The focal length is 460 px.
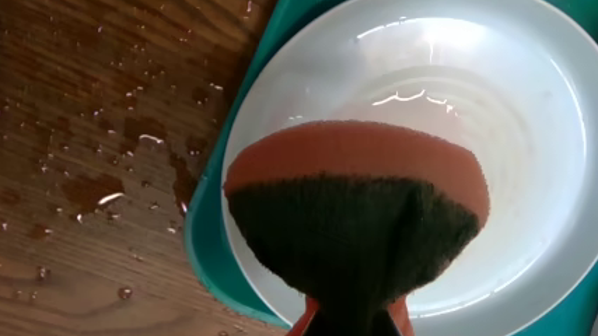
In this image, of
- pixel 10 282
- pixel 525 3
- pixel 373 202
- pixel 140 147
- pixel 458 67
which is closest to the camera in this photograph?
pixel 373 202

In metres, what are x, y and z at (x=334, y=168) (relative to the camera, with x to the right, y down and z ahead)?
(0.006, 0.000, 0.081)

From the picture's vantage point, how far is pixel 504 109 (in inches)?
8.00

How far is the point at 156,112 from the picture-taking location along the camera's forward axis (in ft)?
0.693

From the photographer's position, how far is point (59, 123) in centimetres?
21.3

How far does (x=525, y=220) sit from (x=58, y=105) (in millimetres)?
229

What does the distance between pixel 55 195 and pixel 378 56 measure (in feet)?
0.534

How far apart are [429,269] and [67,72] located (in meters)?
0.182

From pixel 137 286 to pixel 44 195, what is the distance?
0.206 ft

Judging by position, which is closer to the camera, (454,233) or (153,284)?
(454,233)

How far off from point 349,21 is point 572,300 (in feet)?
0.667

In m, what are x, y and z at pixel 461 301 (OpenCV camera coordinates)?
(0.090, 0.074, 0.243)

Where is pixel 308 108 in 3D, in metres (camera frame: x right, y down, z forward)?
(0.005, -0.026, 0.204)

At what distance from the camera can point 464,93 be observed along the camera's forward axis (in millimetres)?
201

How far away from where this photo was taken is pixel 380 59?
0.195 m

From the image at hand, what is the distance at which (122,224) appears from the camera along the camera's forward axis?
0.231m

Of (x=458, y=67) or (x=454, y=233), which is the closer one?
(x=454, y=233)

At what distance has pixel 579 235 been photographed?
0.217 m

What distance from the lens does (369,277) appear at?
0.083 m

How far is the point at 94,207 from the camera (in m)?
0.227

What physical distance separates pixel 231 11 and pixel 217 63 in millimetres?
23

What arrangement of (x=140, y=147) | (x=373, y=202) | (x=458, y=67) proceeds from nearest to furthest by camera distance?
(x=373, y=202) → (x=458, y=67) → (x=140, y=147)

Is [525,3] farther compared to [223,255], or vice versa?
[223,255]
